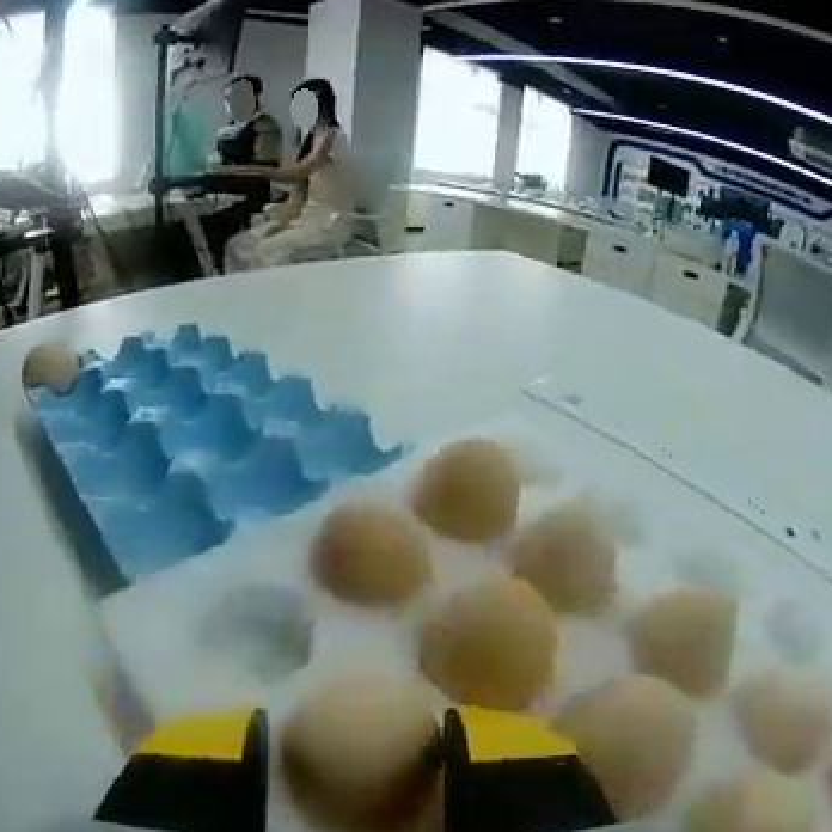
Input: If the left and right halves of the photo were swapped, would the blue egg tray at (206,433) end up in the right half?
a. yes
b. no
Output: a. yes
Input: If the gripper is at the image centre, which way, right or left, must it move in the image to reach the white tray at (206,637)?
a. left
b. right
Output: a. left
